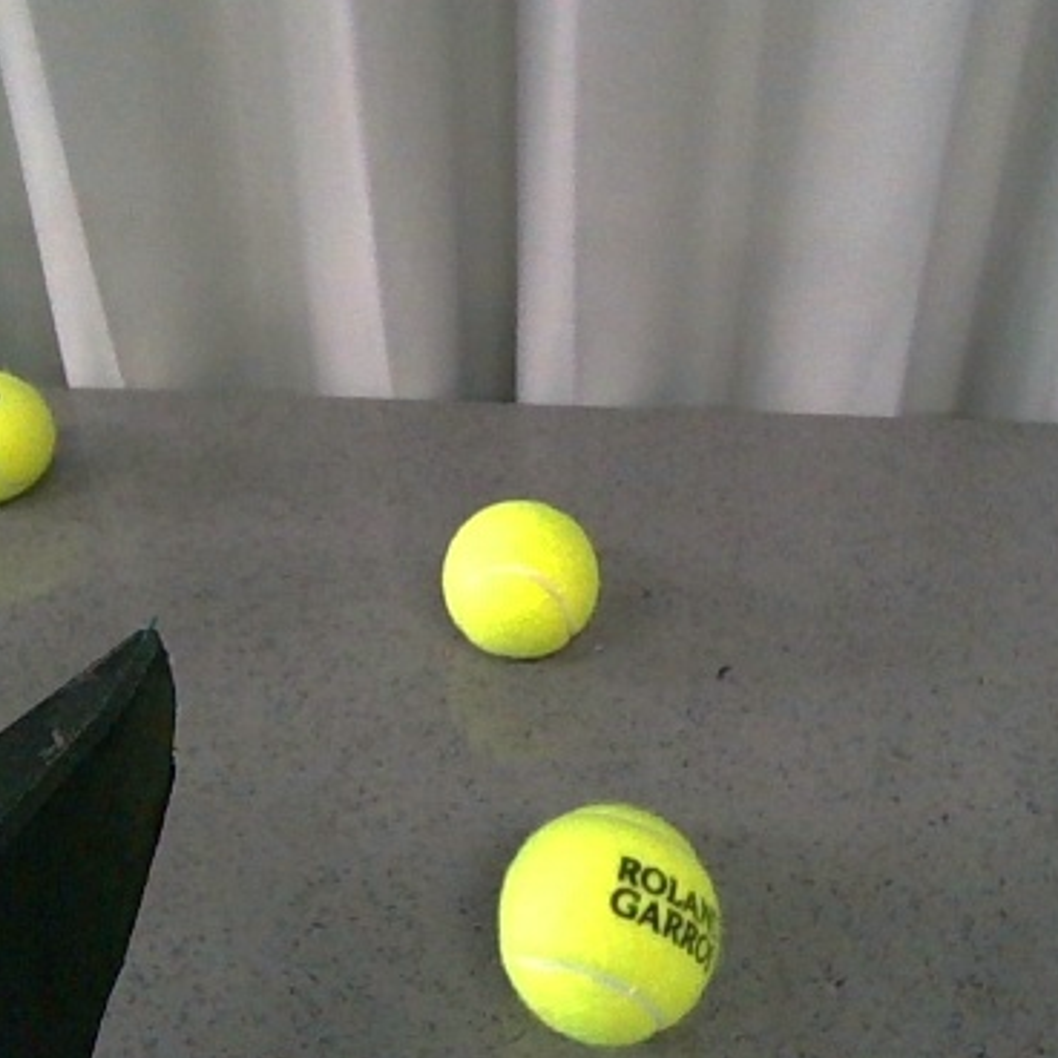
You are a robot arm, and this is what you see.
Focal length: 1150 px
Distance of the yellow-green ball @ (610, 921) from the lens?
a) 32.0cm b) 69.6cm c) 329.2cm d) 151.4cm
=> a) 32.0cm
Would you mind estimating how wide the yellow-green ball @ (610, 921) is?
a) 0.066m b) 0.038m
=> a) 0.066m
